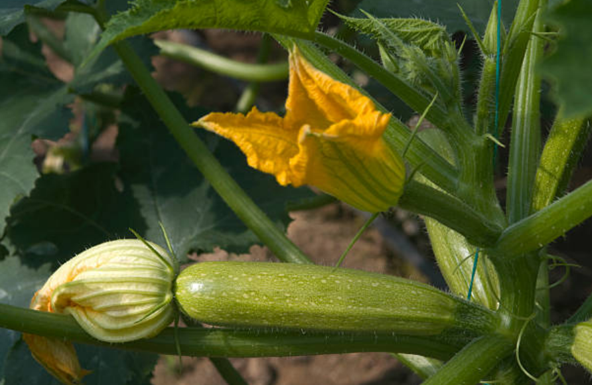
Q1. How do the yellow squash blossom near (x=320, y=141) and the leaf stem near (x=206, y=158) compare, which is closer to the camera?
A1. yellow squash blossom

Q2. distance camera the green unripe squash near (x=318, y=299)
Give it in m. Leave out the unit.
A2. 0.531

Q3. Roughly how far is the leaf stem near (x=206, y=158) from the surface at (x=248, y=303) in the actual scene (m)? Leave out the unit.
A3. 0.135

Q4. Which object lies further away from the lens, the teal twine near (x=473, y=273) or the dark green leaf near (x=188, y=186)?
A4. dark green leaf

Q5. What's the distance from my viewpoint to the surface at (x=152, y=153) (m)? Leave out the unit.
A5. 0.762

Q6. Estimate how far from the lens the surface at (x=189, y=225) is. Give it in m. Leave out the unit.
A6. 0.734

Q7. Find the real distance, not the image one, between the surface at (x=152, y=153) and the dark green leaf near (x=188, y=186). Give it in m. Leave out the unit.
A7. 0.035

